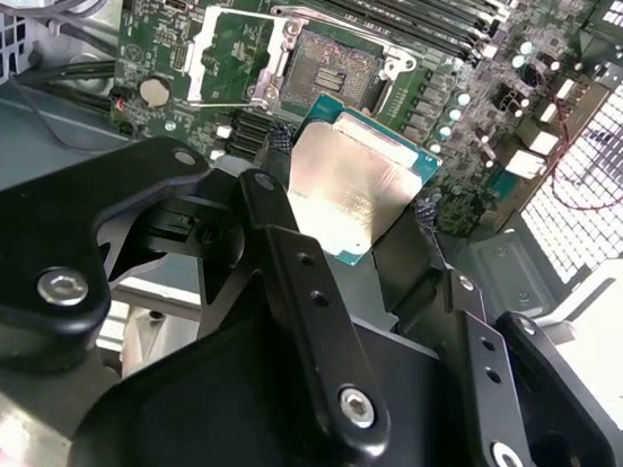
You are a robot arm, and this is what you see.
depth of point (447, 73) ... 30.3 cm
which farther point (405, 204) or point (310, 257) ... point (405, 204)
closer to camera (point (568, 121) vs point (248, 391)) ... point (248, 391)
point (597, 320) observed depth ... 25.5 cm
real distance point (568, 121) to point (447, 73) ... 8.8 cm
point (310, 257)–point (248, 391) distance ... 3.0 cm
